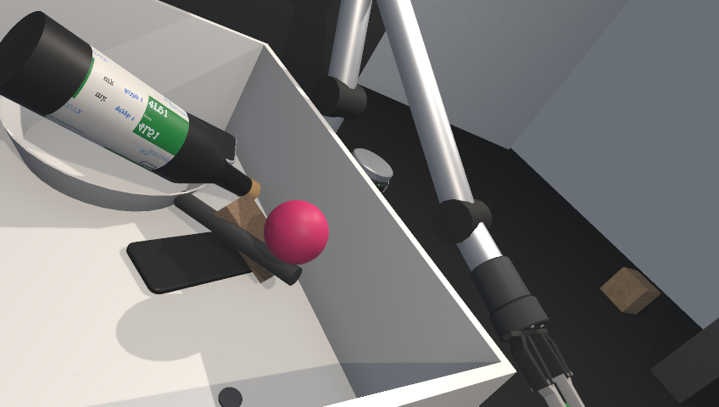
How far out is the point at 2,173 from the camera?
45.9 centimetres

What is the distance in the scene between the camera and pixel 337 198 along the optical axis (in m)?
0.533

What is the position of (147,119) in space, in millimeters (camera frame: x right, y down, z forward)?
(-203, -81, 429)

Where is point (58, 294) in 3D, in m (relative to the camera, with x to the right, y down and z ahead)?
(-0.262, 0.079, 0.390)

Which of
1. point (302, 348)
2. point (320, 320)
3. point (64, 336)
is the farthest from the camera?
point (320, 320)

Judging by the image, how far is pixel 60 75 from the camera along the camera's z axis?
363mm

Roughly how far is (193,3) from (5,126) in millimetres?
453

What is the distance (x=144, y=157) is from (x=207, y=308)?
16.6 cm

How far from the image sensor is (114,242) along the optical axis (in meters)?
0.465

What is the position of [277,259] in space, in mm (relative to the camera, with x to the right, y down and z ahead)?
(-86, 59, 470)

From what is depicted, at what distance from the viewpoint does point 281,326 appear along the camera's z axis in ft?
1.630

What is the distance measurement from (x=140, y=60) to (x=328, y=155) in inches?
12.60

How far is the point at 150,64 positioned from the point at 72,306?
39.3cm

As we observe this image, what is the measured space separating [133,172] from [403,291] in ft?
1.212

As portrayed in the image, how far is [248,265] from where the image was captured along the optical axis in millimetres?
509

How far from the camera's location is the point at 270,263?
470mm

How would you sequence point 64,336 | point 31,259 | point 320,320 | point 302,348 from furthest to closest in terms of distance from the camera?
point 320,320 → point 302,348 → point 31,259 → point 64,336

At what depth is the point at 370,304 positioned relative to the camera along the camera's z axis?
1.554ft

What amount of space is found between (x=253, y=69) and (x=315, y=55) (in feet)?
0.812

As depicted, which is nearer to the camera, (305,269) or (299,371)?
(299,371)

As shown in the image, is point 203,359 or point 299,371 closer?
point 203,359

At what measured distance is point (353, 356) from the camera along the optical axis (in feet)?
1.587
